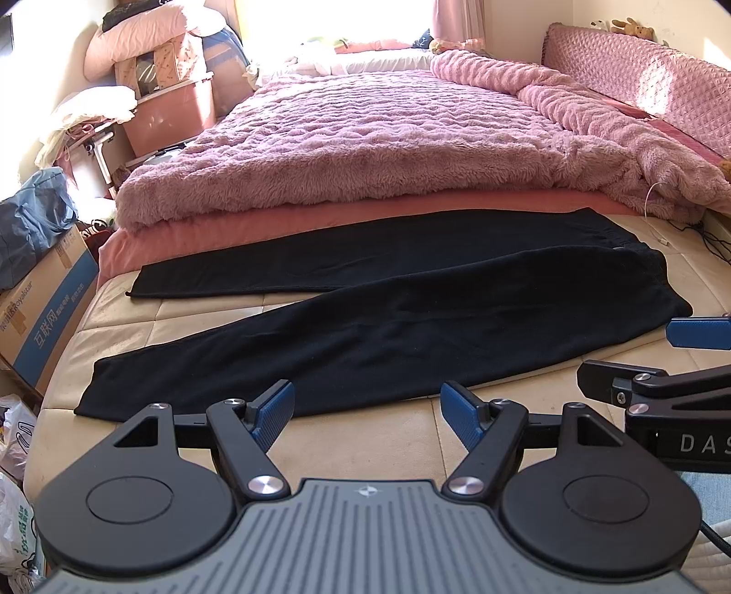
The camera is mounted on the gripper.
- Please determine how far apart the point at (431,389) and the point at (255,580) are. Report lengths in inches. Roughly is fine. Just the number.
= 13
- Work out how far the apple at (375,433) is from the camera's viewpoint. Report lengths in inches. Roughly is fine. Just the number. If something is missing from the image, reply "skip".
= skip
- what is distance of the point at (325,76) to the camera
Report lengths in inches. Roughly is fine. Just the number.
= 71
